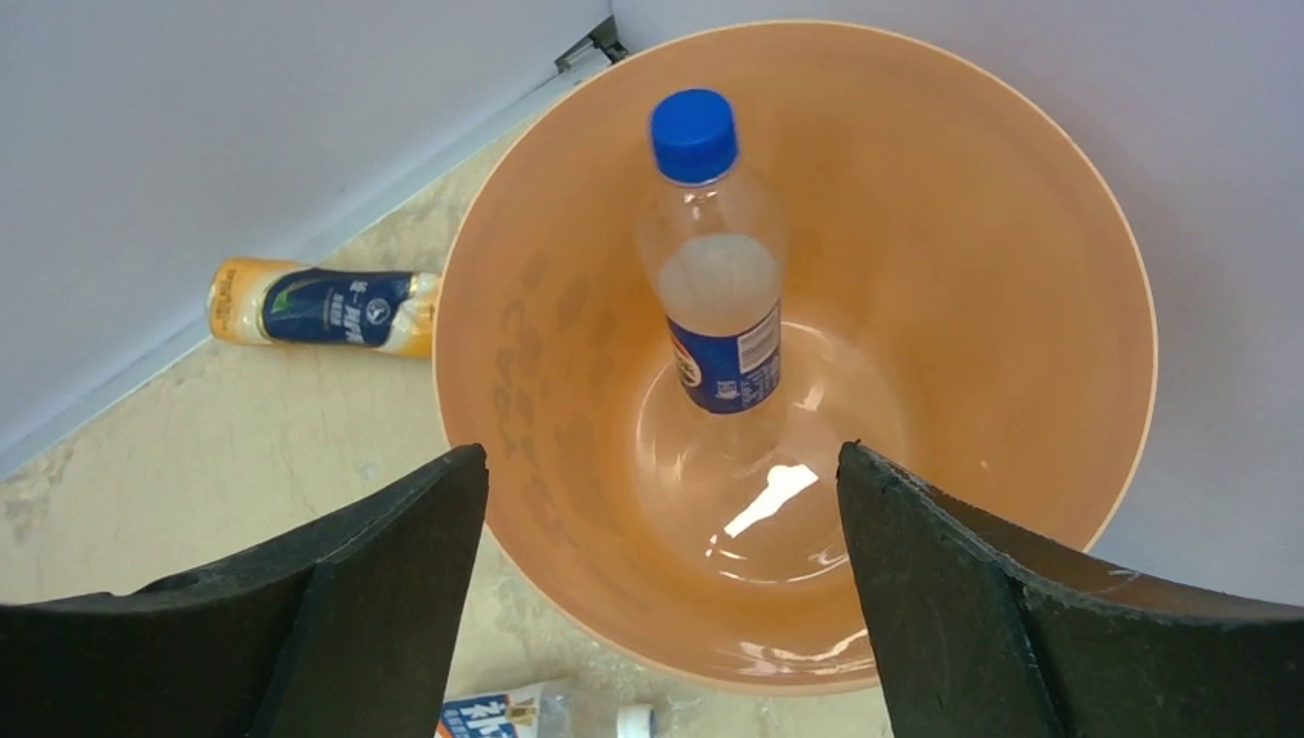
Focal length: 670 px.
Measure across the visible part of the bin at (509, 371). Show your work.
Physical span ~ 22.8 cm
Edge pixels: (493, 531), (1084, 157)
Span in the image = sqrt((1084 - 493)**2 + (531 - 157)**2) = 699 px
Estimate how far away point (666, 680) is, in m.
0.42
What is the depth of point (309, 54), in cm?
44.4
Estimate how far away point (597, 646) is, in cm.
42.6
